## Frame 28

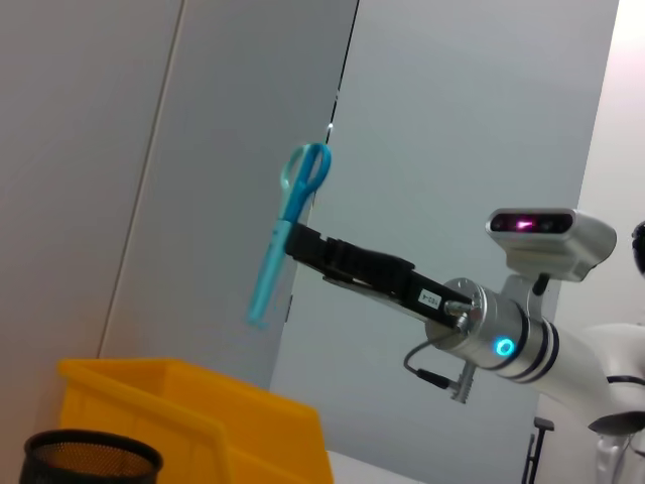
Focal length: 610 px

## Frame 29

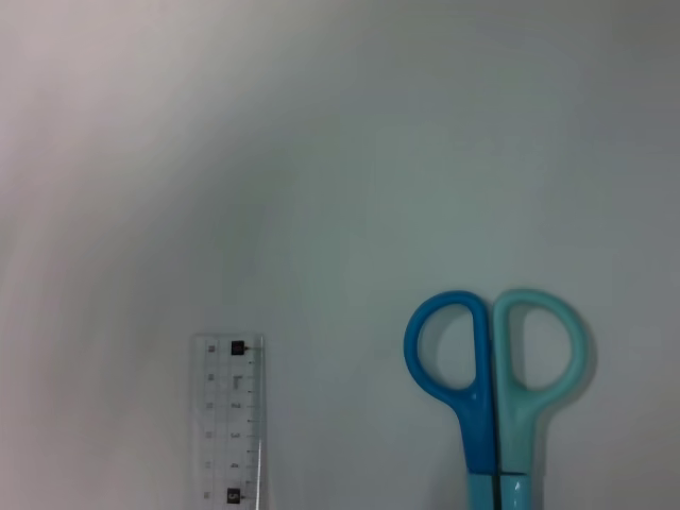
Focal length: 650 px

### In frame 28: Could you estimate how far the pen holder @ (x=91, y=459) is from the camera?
~41.7 centimetres

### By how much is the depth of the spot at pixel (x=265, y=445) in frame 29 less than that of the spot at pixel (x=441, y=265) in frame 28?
70.2 centimetres

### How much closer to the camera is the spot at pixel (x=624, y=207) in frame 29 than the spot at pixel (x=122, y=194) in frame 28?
38.6 centimetres

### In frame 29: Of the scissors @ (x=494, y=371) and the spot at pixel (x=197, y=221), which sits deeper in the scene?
the spot at pixel (x=197, y=221)

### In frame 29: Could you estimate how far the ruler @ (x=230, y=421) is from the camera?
~23.0 centimetres

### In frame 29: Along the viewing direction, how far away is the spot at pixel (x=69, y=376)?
~25.6 centimetres

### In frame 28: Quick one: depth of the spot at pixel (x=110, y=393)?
~49.9 centimetres

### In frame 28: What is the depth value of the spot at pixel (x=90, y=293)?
~56.7 centimetres

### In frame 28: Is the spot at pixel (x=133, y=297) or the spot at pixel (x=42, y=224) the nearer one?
the spot at pixel (x=42, y=224)

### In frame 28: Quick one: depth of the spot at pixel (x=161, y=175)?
~62.7 centimetres

